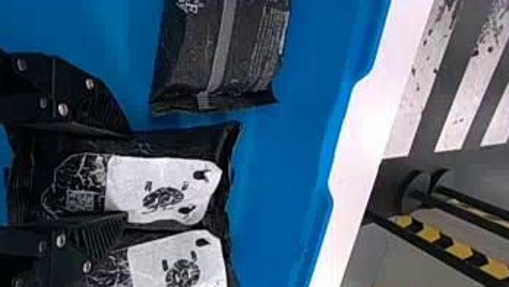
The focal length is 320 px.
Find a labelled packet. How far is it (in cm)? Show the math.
Position in the image: (154, 176)
Opposite edges: (9, 175), (230, 175)
Size in the image = 230 - 9 = 221 px
True size ~ 12.1 cm
Distance = focal length * true size / size in the image = 320 * 12.1 / 221 = 17.5 cm
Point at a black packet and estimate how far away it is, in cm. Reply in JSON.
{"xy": [223, 37], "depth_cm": 17.5}
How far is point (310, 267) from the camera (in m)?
0.244
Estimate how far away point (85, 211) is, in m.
0.169
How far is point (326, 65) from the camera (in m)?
0.197
